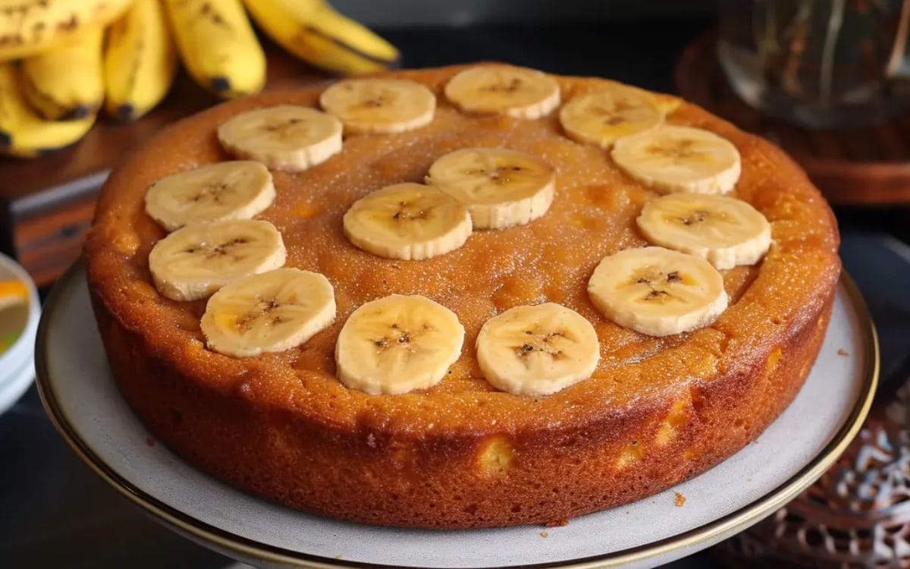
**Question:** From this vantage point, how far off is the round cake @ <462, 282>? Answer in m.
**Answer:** 0.439 m

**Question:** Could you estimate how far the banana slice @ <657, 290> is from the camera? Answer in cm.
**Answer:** 42.9 cm

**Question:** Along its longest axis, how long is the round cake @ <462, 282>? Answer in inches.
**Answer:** 8.1 in

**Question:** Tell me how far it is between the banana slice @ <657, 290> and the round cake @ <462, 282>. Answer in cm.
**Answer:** 5.5 cm

